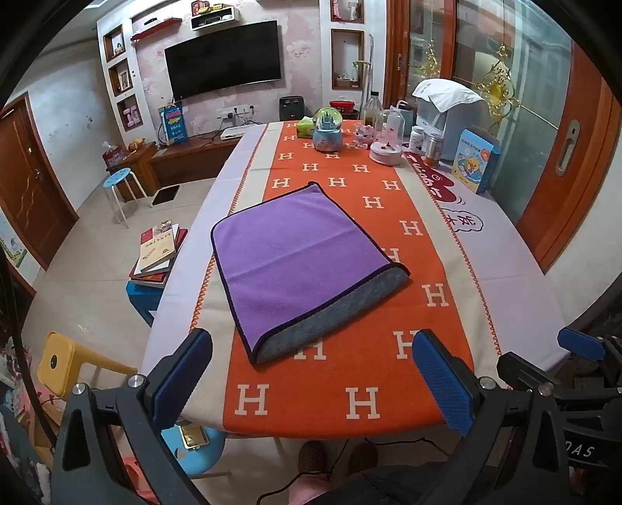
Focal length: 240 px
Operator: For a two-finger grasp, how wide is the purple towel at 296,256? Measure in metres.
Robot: 0.294 metres.
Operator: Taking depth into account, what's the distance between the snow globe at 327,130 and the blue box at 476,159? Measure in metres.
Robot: 0.483 metres.
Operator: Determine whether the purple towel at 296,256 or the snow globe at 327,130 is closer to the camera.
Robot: The purple towel.
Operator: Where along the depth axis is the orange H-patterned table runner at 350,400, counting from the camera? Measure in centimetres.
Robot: 28.0 centimetres.
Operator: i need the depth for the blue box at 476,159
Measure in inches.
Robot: 21.2 inches.
